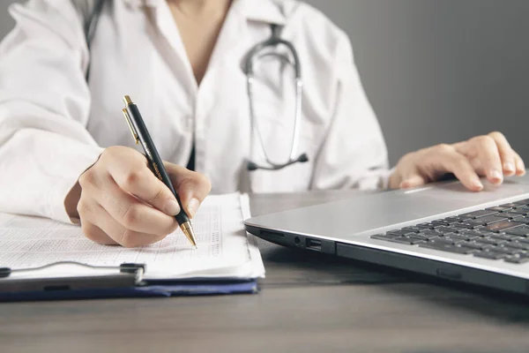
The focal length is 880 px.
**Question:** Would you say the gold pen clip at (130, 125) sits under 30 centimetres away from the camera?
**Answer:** no

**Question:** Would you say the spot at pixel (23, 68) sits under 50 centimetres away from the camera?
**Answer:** no

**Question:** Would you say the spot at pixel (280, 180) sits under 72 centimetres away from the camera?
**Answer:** no

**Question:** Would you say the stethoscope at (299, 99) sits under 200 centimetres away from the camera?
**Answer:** yes

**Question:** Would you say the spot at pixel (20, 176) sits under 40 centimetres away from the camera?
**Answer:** no

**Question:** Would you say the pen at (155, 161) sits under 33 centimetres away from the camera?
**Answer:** no

